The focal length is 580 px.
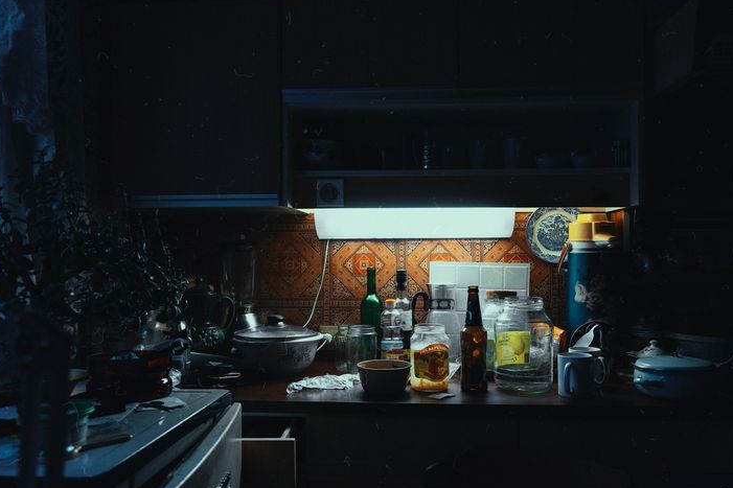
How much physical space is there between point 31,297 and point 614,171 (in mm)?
1660

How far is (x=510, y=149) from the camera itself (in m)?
1.94

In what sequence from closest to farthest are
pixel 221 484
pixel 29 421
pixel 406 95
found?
pixel 29 421
pixel 221 484
pixel 406 95

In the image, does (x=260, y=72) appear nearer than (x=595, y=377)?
No

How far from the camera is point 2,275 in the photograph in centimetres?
109

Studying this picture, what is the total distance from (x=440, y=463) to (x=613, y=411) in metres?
0.69

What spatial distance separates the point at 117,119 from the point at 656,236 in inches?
73.8

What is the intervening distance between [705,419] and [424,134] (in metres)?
1.19

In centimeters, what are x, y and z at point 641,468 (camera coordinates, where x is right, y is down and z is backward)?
(72, 59, -151)

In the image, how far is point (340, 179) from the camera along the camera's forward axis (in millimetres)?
1936

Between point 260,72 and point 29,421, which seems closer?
point 29,421

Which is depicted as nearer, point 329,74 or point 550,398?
point 550,398

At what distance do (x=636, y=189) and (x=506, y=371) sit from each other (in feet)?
2.38

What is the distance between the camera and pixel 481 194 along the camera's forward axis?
192 centimetres

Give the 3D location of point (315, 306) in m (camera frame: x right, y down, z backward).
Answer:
(-0.20, 0.24, -2.21)

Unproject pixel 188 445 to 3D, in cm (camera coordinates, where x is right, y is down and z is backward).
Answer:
(-32, 36, -103)

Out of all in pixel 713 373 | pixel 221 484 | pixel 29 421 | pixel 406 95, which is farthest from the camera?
pixel 406 95

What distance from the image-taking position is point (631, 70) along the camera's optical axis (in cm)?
181

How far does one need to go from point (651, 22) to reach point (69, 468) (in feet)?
7.56

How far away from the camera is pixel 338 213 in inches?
85.1

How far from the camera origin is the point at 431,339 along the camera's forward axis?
1.73 metres

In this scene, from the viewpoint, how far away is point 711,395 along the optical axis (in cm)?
152

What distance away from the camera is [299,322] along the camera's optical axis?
7.29ft
